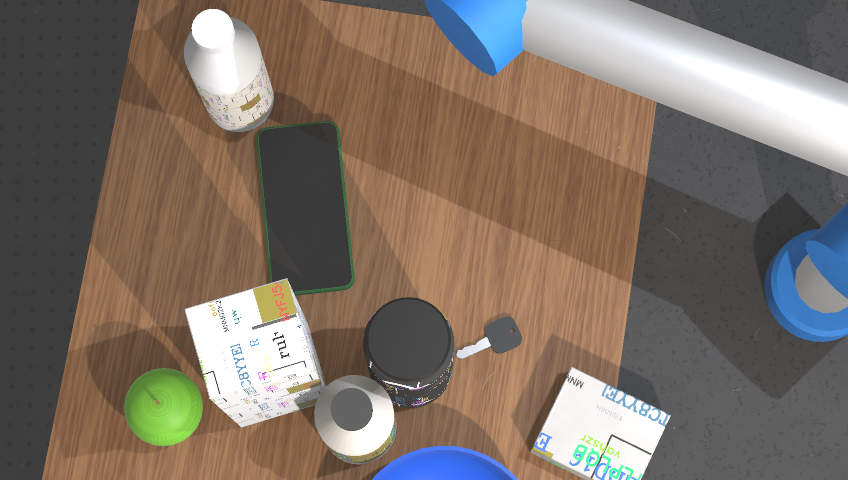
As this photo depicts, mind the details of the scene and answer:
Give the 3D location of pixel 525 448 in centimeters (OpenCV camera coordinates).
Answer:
(8.0, 16.5, 138.4)

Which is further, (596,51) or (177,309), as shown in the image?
(177,309)

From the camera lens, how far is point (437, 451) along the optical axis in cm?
134.8

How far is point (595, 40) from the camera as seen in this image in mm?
1036

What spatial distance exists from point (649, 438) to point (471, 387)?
0.15m

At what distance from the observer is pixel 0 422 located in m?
2.11

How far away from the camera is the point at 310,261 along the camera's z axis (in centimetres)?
140.7

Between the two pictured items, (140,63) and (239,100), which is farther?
(140,63)

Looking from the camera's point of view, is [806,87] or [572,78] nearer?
[806,87]

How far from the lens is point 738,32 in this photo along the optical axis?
1454 millimetres

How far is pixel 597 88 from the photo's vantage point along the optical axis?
1.44 m

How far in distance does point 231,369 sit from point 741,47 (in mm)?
412

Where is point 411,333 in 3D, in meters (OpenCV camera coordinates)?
(-0.009, 0.067, 1.248)

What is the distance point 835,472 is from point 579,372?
219mm

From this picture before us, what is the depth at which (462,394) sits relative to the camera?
139.3 cm

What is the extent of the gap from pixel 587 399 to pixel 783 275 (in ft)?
0.60

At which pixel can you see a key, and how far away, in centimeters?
[496, 338], 139.9 centimeters

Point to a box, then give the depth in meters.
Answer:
(256,353), 1.197 meters

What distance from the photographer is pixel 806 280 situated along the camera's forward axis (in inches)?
52.66
